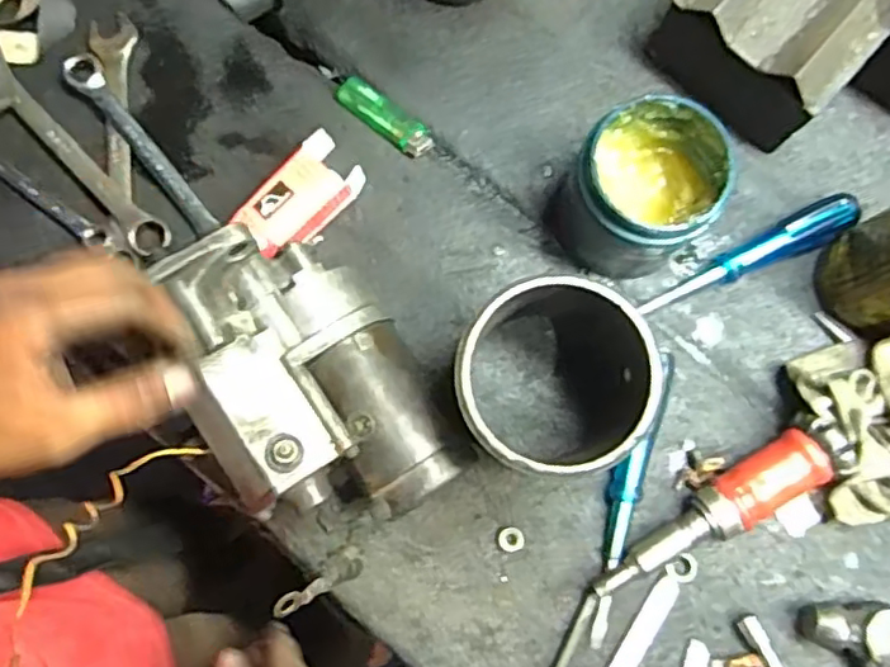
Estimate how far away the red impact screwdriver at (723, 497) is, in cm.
48.1
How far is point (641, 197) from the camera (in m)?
0.44
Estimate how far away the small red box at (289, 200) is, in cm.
52.2
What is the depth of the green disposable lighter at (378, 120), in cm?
54.6
